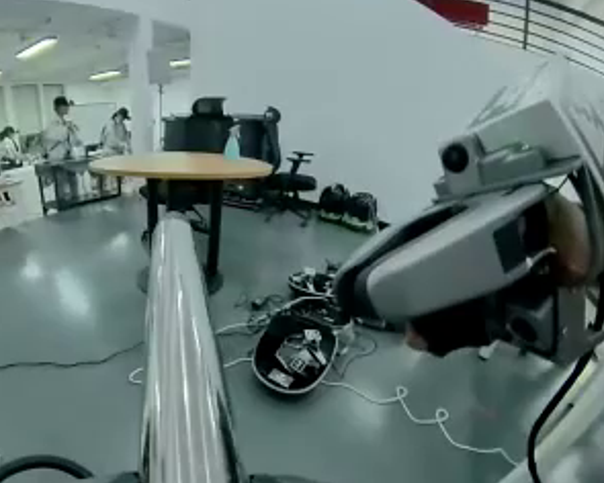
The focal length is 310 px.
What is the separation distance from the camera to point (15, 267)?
169.4 cm

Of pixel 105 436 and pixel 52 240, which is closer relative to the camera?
pixel 105 436

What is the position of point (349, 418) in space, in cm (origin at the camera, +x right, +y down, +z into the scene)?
(23.2, 70.2, 118.3)

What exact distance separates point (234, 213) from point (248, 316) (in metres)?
2.129

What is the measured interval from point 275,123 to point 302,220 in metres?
1.122

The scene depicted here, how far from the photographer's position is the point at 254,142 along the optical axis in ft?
11.880

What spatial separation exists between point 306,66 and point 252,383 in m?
3.844

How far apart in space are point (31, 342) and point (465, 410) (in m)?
2.186

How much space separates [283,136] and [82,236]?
276.3cm

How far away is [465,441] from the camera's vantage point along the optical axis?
120.9 cm

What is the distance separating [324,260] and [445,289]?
2.622 meters

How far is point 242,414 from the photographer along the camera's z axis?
1060 millimetres

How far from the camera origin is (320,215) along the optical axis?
4.028 m

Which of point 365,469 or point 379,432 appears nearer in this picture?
point 365,469

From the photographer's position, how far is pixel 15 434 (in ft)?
2.032

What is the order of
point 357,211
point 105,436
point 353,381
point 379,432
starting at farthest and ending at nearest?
1. point 357,211
2. point 353,381
3. point 379,432
4. point 105,436

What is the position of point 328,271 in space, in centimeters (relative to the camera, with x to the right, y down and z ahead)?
(21.2, 22.8, 254.7)

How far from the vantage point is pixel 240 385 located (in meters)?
1.196

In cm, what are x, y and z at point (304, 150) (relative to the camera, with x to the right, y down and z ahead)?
(5.2, -114.8, 412.9)

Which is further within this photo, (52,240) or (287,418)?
(52,240)

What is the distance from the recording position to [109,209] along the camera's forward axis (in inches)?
129.66

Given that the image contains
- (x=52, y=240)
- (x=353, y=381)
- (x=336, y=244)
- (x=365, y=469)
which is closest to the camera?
(x=365, y=469)

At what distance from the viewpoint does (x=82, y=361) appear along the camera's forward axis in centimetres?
106.1
